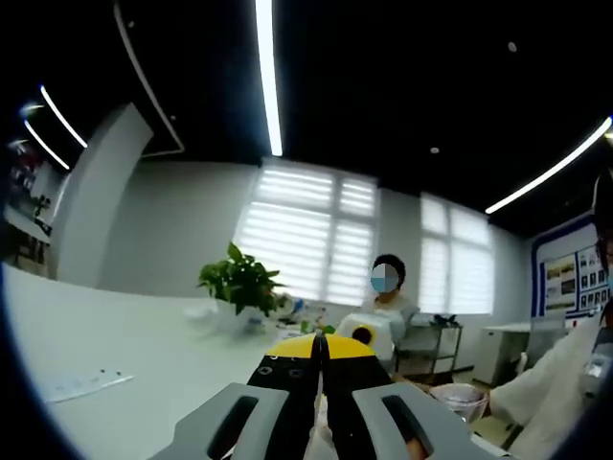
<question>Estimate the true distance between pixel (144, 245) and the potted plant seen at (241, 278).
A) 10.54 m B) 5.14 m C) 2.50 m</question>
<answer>C</answer>
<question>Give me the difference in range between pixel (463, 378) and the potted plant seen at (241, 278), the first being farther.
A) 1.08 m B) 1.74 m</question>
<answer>A</answer>
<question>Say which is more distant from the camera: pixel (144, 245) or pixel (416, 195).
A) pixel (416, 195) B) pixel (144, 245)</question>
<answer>A</answer>
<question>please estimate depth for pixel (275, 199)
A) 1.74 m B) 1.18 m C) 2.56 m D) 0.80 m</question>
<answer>C</answer>
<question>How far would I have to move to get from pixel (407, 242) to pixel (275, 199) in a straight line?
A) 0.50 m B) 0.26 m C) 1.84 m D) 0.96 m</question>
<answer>C</answer>
